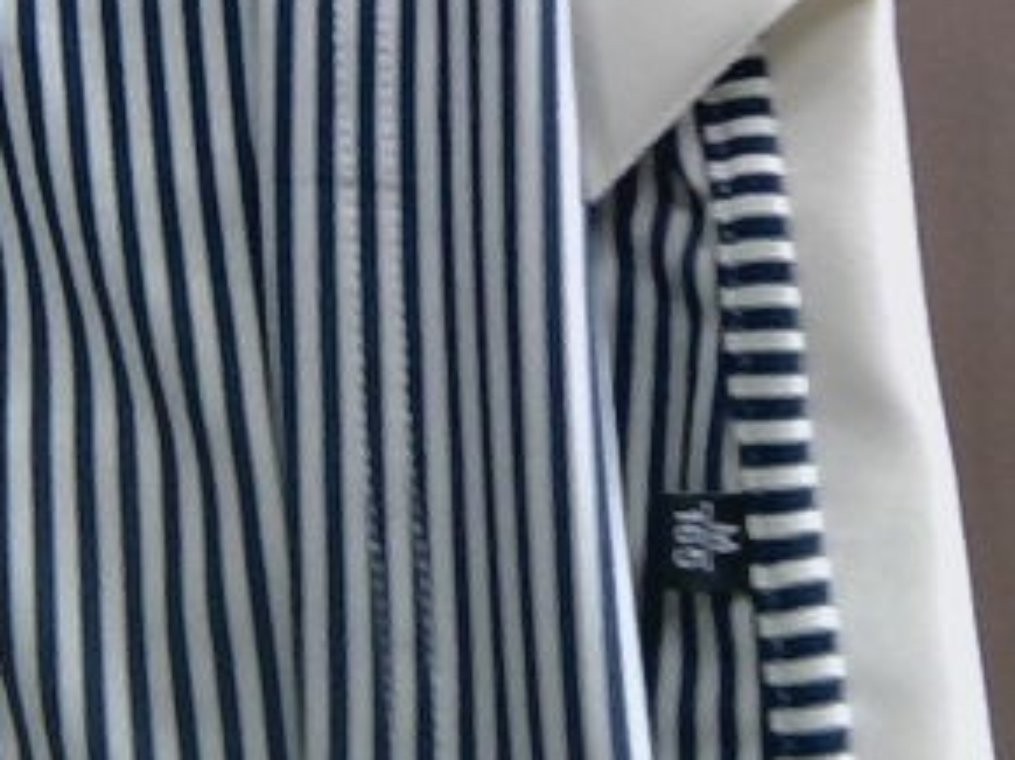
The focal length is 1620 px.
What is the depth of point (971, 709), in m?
0.231
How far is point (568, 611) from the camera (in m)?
0.220
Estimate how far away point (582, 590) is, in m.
0.220
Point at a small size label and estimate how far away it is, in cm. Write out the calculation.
Location: (694, 523)
Opposite edges: (701, 492), (701, 593)
Span in pixels = 593 - 492 = 101 px
True span ≈ 1.5 cm
Depth = focal length * true span / span in pixels = 1620 * 1.5 / 101 = 24.1 cm
